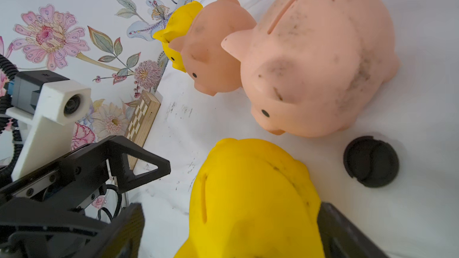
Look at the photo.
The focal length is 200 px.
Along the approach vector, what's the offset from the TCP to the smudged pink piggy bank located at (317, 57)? About 5.4 cm
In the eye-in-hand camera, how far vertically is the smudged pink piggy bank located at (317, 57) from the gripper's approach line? 5.8 cm up
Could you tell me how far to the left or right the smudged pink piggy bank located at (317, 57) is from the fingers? 5.1 cm right
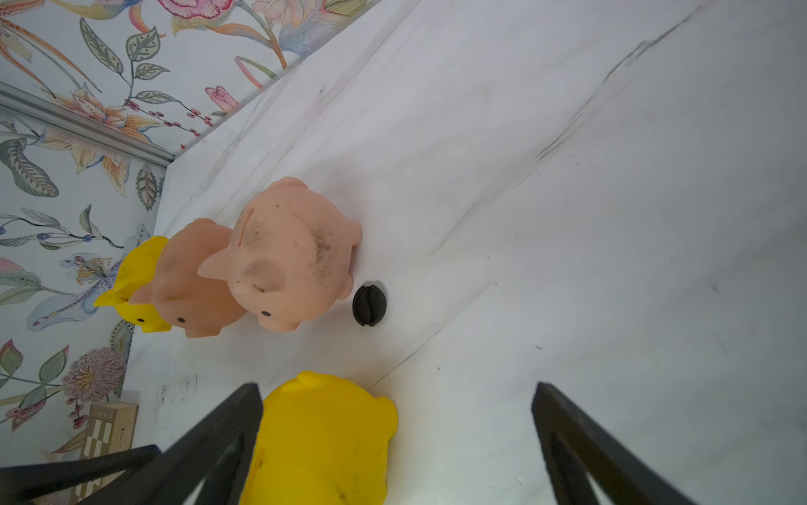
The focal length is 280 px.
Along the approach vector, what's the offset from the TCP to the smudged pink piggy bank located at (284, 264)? About 11.8 cm
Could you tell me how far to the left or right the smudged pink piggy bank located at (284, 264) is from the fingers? 8.3 cm left
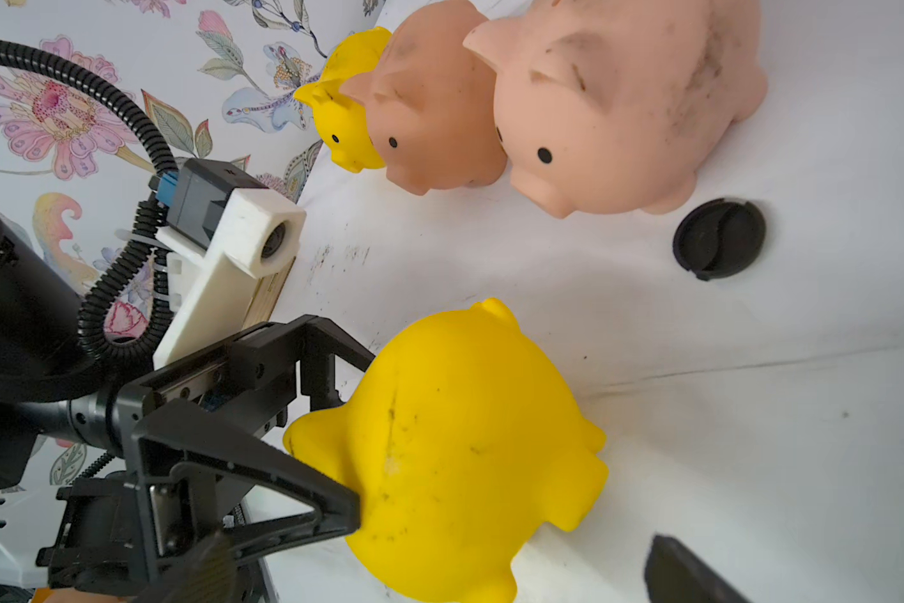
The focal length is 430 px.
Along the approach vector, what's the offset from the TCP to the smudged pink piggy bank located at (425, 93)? About 22.9 cm
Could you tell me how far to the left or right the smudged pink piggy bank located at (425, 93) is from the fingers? 0.8 cm left
